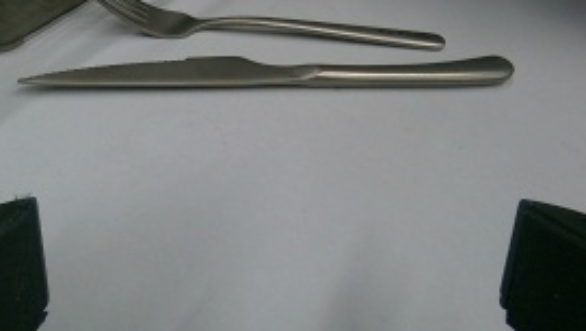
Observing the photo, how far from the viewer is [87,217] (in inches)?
6.02

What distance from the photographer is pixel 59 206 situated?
0.153 m

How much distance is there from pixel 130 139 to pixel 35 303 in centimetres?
11.1

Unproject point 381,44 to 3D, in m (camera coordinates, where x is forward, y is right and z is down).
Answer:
(0.259, 0.046, -0.064)

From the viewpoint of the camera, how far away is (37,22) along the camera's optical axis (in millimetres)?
206

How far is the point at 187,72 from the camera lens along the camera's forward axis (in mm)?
209

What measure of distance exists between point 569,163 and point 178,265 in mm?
180

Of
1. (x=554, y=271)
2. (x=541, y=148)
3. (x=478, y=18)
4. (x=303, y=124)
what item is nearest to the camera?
(x=554, y=271)

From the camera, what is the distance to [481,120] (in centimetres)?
23.4

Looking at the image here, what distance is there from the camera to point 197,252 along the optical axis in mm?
154

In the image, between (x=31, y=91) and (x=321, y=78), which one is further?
(x=321, y=78)

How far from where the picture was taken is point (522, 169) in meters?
0.216

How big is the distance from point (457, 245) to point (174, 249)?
0.104 meters

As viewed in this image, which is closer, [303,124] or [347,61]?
[303,124]

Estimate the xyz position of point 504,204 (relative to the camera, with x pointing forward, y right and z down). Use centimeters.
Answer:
(20.0, 8.4, 1.6)

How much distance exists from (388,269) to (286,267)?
3.6cm

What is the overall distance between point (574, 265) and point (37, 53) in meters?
0.213

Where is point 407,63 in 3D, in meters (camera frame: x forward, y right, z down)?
(0.253, 0.058, -0.052)

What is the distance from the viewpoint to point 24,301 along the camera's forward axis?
0.074 m

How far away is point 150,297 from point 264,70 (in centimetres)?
12.0

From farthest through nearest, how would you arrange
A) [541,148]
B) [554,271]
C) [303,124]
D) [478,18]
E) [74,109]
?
[478,18] > [541,148] > [303,124] > [74,109] > [554,271]

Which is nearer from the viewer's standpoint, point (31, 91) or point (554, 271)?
point (554, 271)

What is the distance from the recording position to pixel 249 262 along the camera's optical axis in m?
0.156
